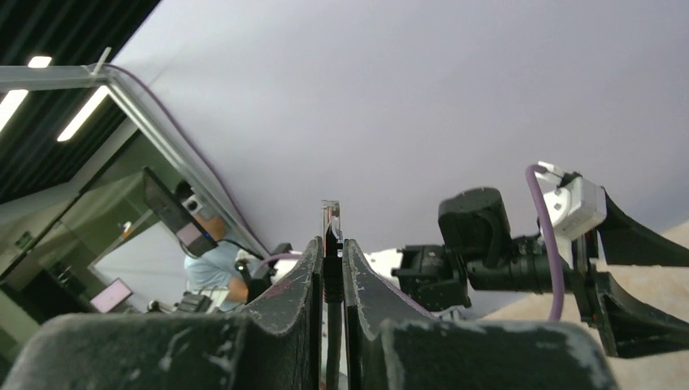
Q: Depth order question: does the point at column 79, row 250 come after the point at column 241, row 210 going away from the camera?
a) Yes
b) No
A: a
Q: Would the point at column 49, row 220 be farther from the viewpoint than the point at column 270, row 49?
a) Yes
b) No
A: a
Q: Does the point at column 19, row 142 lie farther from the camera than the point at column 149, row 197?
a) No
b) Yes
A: b
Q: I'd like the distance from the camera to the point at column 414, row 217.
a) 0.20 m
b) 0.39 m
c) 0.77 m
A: c
